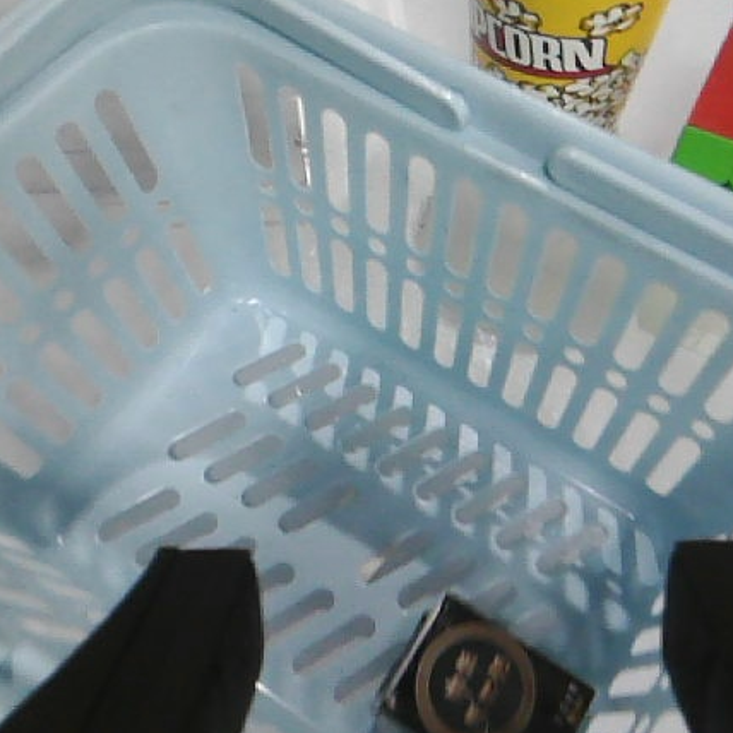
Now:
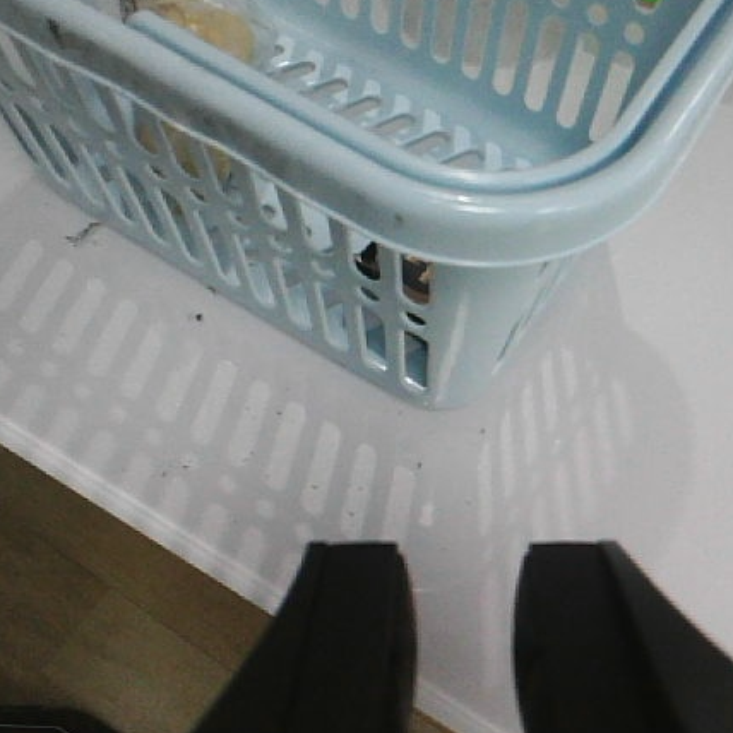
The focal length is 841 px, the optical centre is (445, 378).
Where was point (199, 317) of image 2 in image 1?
hidden
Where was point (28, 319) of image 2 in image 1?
hidden
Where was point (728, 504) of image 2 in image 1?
out of view
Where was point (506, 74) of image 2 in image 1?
[551, 406]
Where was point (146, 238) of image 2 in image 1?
hidden
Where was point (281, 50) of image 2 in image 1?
[303, 351]
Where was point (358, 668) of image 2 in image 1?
on the gripper
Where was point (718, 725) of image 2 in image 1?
on the gripper
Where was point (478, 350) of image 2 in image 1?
out of view
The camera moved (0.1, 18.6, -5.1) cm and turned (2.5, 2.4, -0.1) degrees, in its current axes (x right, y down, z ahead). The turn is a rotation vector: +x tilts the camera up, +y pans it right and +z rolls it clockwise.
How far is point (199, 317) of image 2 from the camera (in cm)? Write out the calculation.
In image 1: hidden, so can't triangulate
Depth by eye ≈ 39.6 cm
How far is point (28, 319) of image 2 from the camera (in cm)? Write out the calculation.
In image 1: hidden, so can't triangulate
Depth by eye ≈ 39.0 cm
